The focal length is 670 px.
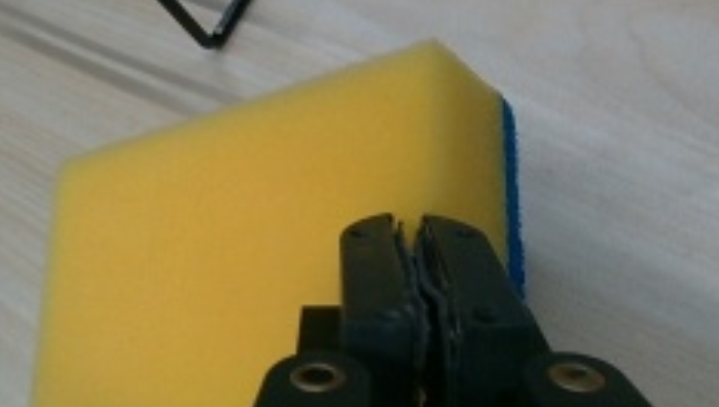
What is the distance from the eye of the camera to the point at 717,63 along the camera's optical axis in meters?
0.16

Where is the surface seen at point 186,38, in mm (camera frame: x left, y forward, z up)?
(56, 218, 53)

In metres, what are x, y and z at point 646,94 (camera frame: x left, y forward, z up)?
(-0.070, 0.167, 0.027)

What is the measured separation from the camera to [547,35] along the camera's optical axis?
0.18 m

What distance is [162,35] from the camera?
22.2cm

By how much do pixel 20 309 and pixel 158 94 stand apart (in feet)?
0.26

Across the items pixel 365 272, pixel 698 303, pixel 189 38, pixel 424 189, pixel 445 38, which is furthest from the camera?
pixel 189 38

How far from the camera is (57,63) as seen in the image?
23.3 centimetres

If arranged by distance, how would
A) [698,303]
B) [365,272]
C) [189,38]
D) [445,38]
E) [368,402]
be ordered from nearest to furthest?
[368,402] < [365,272] < [698,303] < [445,38] < [189,38]

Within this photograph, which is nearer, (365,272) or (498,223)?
(365,272)

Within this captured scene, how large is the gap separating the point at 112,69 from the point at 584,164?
0.15 metres

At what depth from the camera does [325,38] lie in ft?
0.66

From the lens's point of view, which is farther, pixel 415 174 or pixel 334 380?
pixel 415 174

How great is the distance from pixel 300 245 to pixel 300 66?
8.5 cm

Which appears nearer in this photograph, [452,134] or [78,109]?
[452,134]

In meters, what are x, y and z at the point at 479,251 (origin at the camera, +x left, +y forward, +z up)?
(-0.017, 0.095, -0.007)

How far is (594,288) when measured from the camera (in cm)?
15.5

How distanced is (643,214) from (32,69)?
0.20 m

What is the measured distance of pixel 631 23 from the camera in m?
0.17

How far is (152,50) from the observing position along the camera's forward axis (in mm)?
221

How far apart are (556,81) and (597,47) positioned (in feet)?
0.04

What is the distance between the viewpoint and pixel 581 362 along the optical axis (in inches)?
2.95

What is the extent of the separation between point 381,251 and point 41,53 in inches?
7.54
